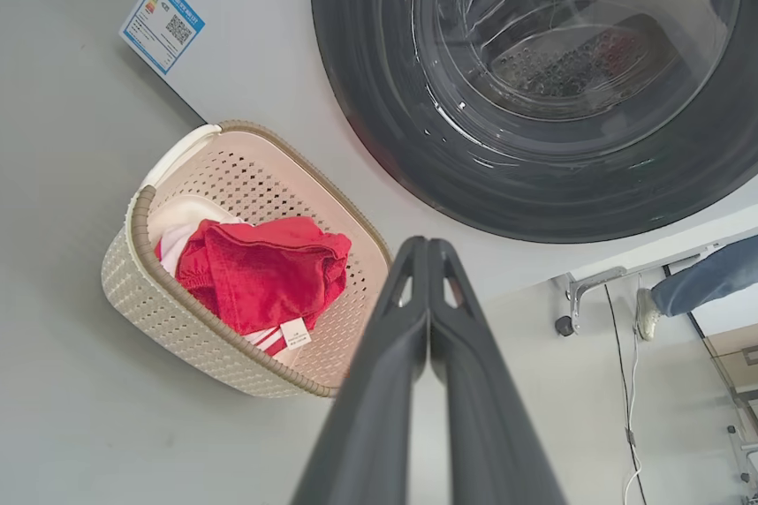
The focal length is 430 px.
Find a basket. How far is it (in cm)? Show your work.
Location: (232, 166)
Opposite edges: (192, 365), (311, 167)
Size in the image = sqrt((311 - 192)^2 + (365 - 167)^2) = 231 px
Physical size: about 24.0 cm
Depth = focal length * physical size / size in the image = 430 * 24.0 / 231 = 44.7 cm
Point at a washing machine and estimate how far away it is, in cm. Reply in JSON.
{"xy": [581, 60], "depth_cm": 44.4}
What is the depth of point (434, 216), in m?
0.561
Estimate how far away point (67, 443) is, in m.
0.342
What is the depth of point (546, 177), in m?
0.464
